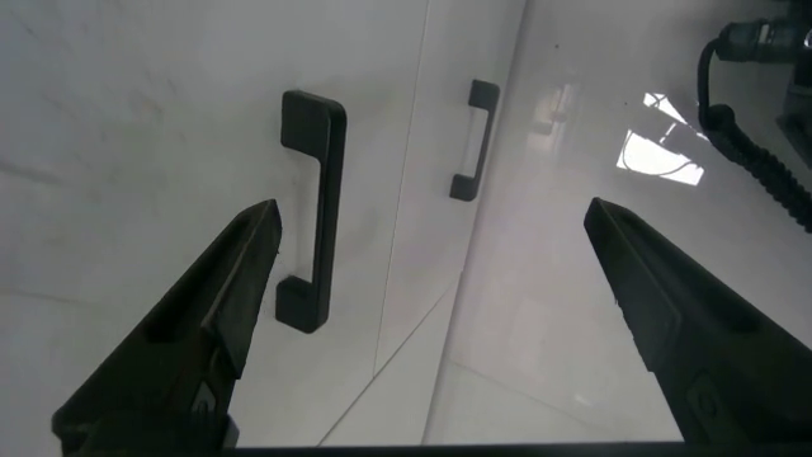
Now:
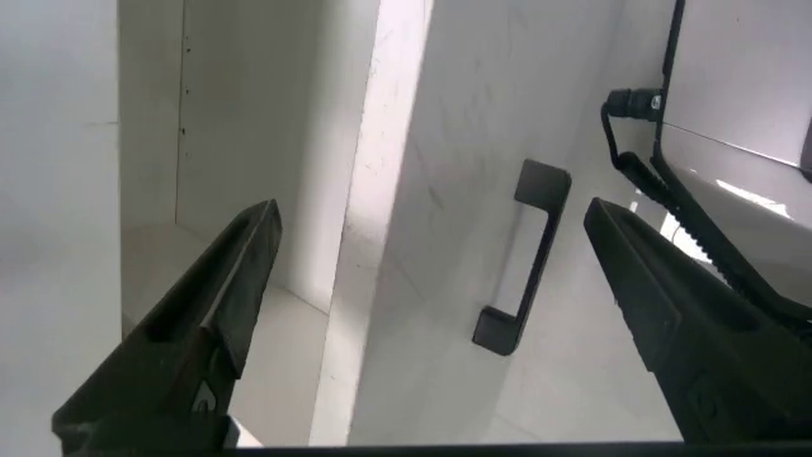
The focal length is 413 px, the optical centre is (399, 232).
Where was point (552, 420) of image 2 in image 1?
[592, 403]
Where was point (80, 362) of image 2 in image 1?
out of view
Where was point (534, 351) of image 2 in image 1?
[570, 332]
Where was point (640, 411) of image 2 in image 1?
hidden
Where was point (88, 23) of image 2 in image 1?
out of view
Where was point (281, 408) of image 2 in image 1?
out of view
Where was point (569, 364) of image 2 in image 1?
[612, 346]
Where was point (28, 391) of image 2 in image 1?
out of view
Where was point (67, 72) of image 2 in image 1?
out of view
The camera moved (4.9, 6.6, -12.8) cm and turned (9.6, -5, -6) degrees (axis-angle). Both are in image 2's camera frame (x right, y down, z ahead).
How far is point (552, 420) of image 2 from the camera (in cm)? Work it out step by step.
Same point in image 1: (592, 403)
Lens distortion: small
With the camera's turn undone = (592, 403) rotated by (-9.6, 5, 6) degrees = (634, 527)
Shift in y = 527 - 420 = 107 px
Pixels from centre = 527 - 232 = 295 px
Depth = (focal length × move down - pixels from centre × move ahead) / shift = (413 × 6.6 - 295 × (-12.8)) / 107 = (2725.8 - (-3776)) / 107 = 6501.8 / 107 = 60.8 cm
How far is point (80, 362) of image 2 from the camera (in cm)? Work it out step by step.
Same point in image 1: out of view, so can't triangulate
Depth ≈ 22.4 cm
